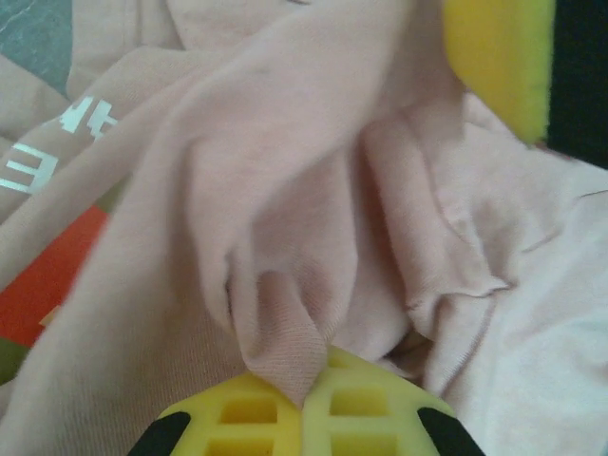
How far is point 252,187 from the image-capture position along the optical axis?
8.3 cm

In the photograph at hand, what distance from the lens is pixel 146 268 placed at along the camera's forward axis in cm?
8.7

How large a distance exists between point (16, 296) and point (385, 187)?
10.6 centimetres

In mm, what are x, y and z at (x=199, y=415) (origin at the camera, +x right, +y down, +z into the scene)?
(-16, 31, 61)

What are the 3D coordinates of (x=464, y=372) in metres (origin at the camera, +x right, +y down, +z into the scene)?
(0.053, 0.046, 0.119)

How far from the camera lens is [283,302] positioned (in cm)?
7.5

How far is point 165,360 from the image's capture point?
90mm

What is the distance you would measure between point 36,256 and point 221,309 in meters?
0.055

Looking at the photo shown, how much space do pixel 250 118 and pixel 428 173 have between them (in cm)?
6.2

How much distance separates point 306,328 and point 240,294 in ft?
0.049

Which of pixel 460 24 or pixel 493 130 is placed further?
pixel 493 130

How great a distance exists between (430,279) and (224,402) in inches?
2.81

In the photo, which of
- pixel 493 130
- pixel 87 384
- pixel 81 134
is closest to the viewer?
pixel 87 384

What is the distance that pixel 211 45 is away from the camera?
0.160 m

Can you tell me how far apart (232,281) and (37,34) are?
148 mm

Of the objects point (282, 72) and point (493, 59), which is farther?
point (282, 72)

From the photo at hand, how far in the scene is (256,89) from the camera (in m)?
0.090

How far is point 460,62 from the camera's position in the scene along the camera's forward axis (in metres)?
0.080

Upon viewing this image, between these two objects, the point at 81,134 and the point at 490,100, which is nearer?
the point at 490,100

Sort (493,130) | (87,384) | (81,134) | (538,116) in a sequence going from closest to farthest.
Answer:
(538,116) < (87,384) < (81,134) < (493,130)

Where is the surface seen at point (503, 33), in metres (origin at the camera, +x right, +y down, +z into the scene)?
(0.033, -0.032, 0.060)

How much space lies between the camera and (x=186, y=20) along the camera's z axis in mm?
164

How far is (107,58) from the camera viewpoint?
15.6 cm
